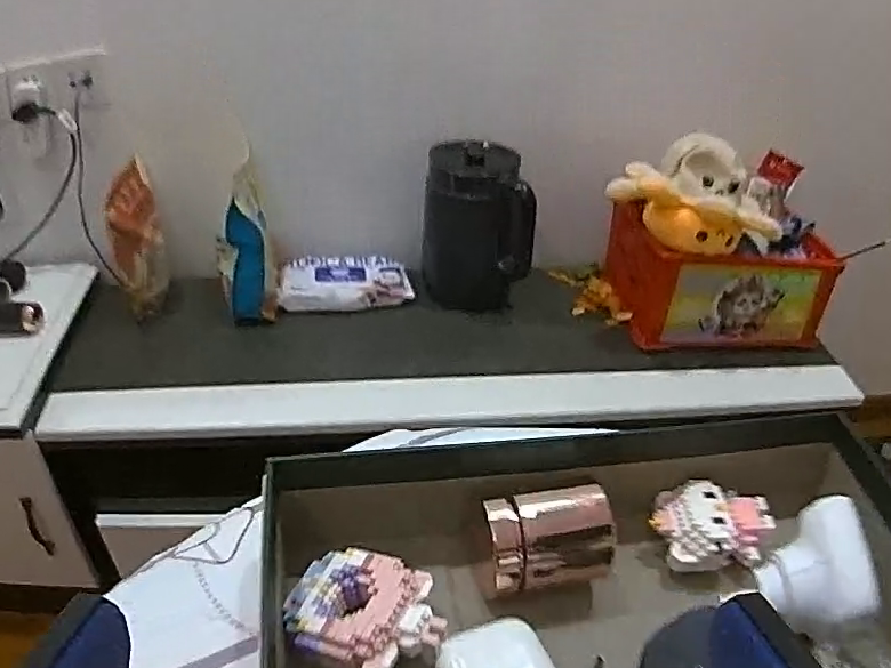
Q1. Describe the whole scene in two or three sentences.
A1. A low cabinet with a dark top stands against a pale wall, with upright bags, a white packet, a dark jug and a red crate of plush toys on it. In front is an open box holding a shiny copper-coloured cylinder, pixel-style block figures and white objects. Dark blue gripper tips show at the bottom of the view.

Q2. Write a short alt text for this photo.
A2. An open box of small objects sits in front of a low cabinet holding a dark jug, packets and a red crate of plush toys.

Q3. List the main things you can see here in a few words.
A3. Jug, red crate, plush toys, packets, open box, shiny cylinder, block figures

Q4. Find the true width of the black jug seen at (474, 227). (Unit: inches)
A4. 6.5

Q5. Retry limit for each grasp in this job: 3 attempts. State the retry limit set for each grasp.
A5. 3 attempts

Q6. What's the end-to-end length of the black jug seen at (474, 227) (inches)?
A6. 10.2

